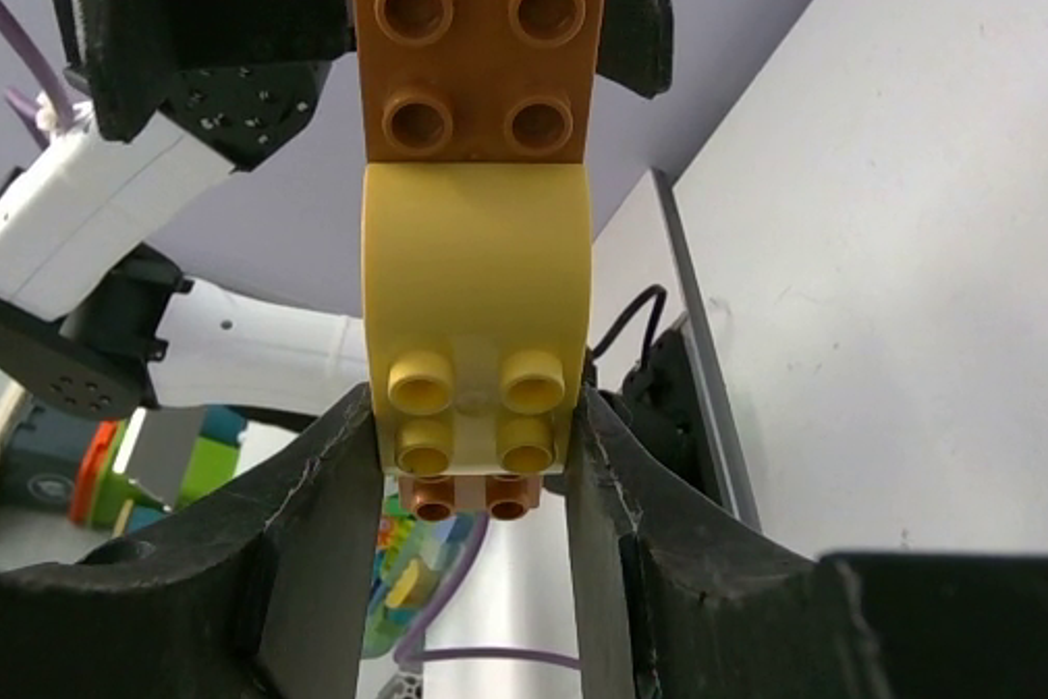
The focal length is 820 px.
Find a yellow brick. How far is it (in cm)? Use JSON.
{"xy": [474, 308], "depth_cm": 11.4}
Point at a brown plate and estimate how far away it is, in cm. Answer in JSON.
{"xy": [474, 38], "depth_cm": 10.3}
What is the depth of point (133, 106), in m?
0.139
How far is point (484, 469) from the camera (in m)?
0.137
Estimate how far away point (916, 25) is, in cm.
47.4
